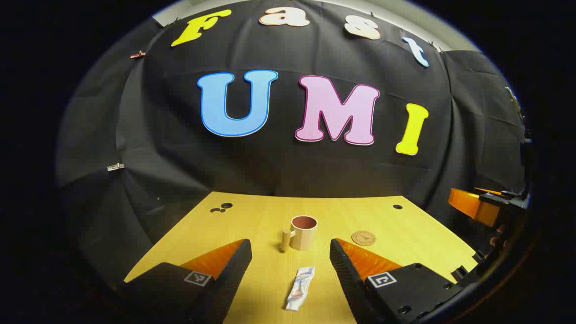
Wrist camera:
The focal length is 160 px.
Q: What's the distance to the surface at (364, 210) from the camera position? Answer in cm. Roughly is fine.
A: 63 centimeters, roughly.
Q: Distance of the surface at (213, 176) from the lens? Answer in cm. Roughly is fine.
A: Roughly 71 centimeters from the viewpoint.
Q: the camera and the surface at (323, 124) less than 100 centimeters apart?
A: Yes
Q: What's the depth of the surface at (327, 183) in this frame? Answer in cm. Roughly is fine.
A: About 72 centimeters from the camera.
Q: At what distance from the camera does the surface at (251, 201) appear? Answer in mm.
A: 704 millimeters from the camera.
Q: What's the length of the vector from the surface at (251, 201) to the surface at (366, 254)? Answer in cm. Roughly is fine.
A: Best guess: 66 centimeters.
